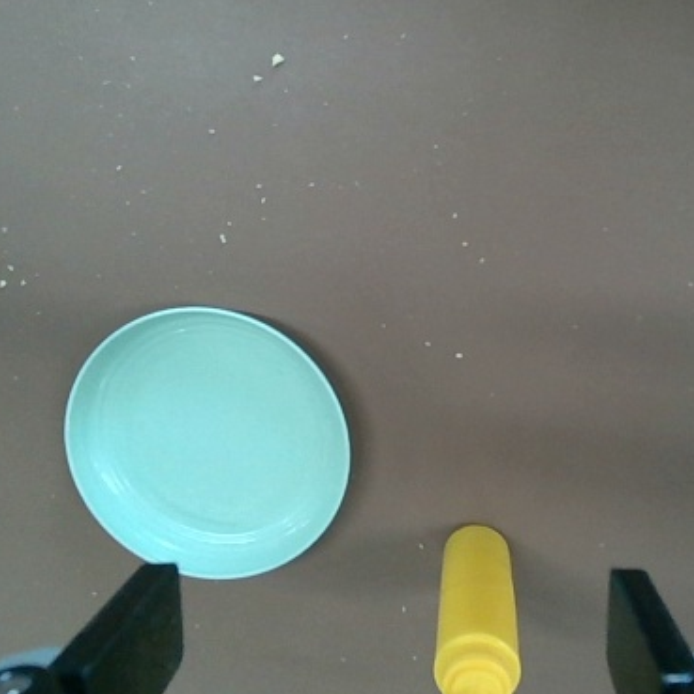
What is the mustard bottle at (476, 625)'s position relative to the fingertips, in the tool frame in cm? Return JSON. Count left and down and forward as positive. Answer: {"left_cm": -2.8, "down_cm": 14.2, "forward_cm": 23.2}
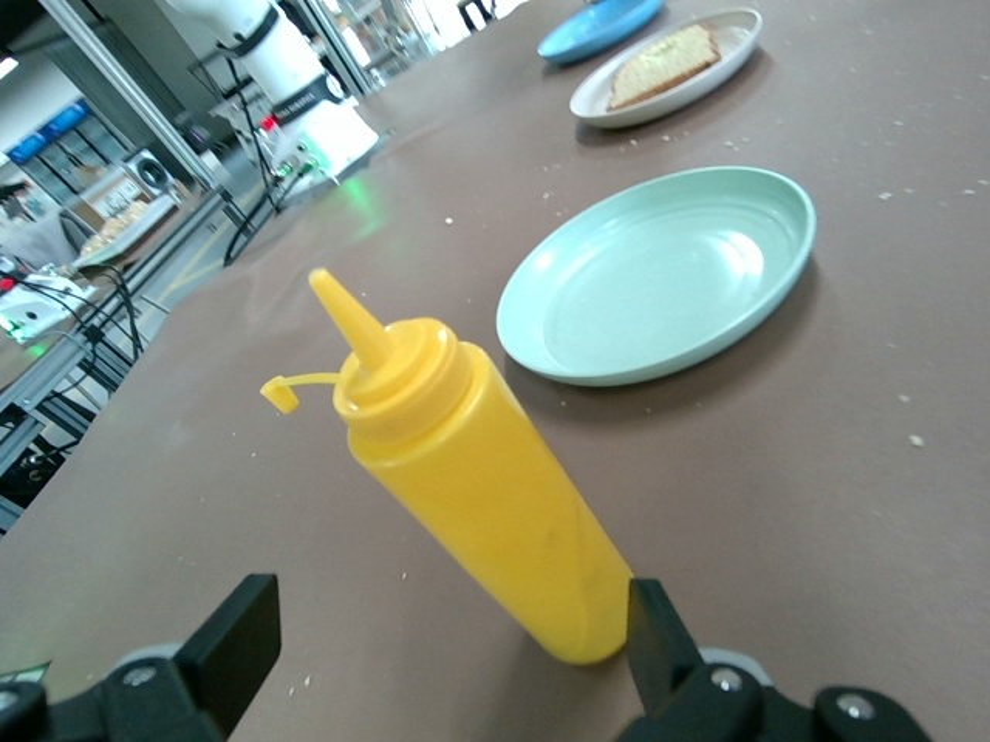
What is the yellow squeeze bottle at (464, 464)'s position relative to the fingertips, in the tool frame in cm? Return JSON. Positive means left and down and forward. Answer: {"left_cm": -0.1, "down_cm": -3.5, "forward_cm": 0.4}
